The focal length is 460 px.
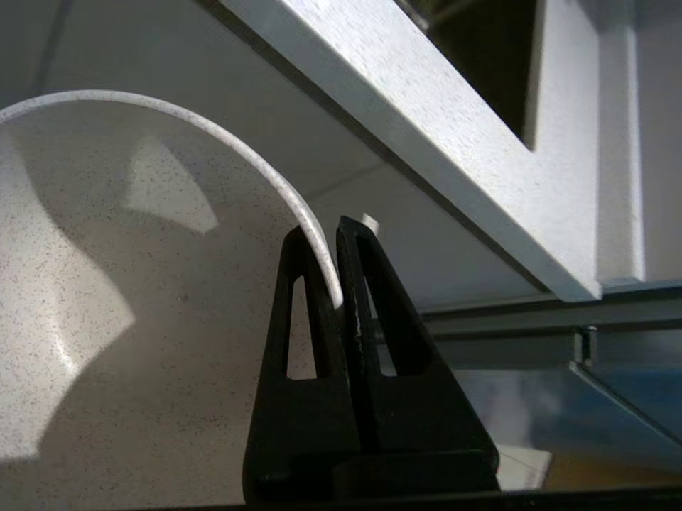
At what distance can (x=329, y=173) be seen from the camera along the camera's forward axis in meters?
0.497

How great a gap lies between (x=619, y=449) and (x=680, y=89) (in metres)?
0.610

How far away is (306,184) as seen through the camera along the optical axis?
51.8 cm

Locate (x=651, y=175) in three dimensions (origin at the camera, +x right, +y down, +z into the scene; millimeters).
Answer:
(382, -99, 612)

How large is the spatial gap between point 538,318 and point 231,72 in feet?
1.739

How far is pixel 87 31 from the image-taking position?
38.4 centimetres

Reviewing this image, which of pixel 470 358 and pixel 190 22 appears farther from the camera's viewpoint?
pixel 470 358

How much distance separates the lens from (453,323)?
78.1 cm

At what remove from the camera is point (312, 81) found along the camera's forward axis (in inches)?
15.42

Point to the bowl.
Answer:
[76, 305]

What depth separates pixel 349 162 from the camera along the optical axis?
0.474 metres

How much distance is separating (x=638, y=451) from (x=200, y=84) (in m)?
0.931

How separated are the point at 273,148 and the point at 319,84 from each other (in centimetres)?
10.5

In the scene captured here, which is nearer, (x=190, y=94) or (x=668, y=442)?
(x=190, y=94)

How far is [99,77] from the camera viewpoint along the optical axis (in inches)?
17.04

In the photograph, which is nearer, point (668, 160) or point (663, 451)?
point (668, 160)

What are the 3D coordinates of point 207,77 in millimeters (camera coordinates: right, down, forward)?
(-123, -163, 411)

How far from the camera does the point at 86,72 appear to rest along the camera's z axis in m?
0.430
